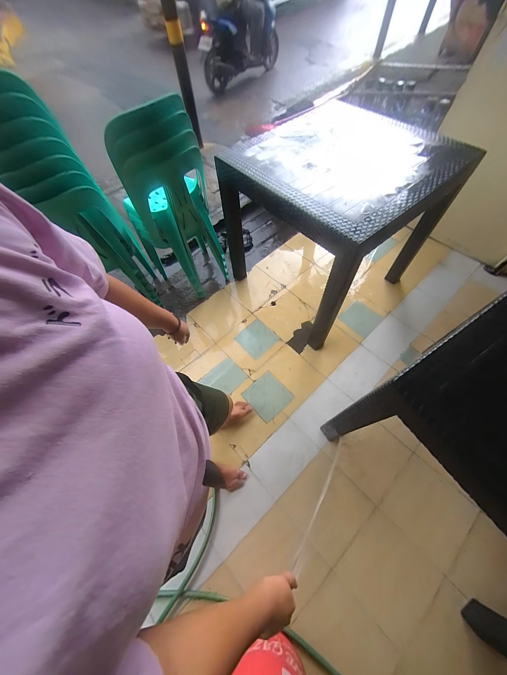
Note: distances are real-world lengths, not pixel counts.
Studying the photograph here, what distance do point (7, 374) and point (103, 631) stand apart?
0.156m

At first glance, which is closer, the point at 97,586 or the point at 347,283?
the point at 97,586

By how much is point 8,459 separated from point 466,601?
63.35 inches

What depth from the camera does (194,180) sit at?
1.362 meters

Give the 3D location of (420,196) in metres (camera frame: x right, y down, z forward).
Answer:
(0.603, -0.508, 0.860)

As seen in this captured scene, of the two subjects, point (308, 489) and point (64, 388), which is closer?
point (64, 388)

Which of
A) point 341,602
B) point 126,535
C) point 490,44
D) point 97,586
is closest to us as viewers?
point 97,586

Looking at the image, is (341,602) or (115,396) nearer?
(115,396)

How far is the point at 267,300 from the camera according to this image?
1.658 metres

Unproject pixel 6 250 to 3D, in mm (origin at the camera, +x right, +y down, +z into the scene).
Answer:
(-152, -54, 147)

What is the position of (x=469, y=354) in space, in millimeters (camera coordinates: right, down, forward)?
(496, 40, 548)

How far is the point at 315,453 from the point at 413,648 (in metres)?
0.753

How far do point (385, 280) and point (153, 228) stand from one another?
1.610 m

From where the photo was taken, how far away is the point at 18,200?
18.2 cm

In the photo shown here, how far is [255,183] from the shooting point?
1.004 metres

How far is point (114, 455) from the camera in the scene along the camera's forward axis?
0.538ft

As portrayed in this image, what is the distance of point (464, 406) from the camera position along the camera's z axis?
48.6 centimetres

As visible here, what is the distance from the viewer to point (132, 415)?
182 mm

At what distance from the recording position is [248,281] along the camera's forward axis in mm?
1726

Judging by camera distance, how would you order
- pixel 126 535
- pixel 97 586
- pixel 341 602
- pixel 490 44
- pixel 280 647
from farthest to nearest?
1. pixel 490 44
2. pixel 341 602
3. pixel 280 647
4. pixel 126 535
5. pixel 97 586

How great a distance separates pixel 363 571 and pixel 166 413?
1.244 metres

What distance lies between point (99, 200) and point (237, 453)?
141.8 cm

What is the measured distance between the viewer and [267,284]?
1725 mm
